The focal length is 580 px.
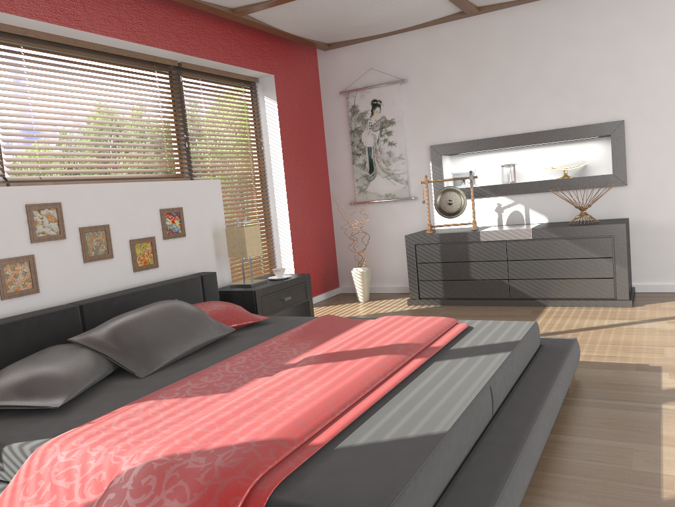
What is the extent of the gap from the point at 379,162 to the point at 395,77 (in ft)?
2.59

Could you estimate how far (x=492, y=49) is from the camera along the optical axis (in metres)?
5.00

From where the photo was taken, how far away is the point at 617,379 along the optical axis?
2795mm

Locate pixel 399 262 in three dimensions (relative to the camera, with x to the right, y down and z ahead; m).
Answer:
(0.60, 0.09, 5.67)

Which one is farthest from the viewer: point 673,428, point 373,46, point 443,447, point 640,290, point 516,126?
point 373,46

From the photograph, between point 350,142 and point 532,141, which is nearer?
point 532,141

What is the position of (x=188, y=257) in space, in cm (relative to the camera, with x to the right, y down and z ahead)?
(-102, 2, 399)

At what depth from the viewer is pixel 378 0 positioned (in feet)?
13.6

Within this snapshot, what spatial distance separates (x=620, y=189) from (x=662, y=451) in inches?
121

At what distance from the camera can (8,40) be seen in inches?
129

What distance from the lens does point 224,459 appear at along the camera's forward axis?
149 cm

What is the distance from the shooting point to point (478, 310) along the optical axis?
4589 millimetres

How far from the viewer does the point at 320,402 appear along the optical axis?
6.03 ft

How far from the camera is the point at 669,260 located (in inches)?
180

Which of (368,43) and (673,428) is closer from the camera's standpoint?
(673,428)

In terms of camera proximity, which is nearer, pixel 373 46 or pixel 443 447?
pixel 443 447

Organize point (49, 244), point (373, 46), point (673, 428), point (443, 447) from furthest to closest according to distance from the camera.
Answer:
1. point (373, 46)
2. point (49, 244)
3. point (673, 428)
4. point (443, 447)

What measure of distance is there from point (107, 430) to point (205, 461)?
502mm

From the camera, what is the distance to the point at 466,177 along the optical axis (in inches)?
194

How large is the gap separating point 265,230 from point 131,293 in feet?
6.79

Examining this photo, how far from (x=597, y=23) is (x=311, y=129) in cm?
260

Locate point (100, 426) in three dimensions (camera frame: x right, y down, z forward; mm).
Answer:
(-759, 552, 1872)

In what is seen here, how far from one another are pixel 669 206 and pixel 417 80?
7.71 feet
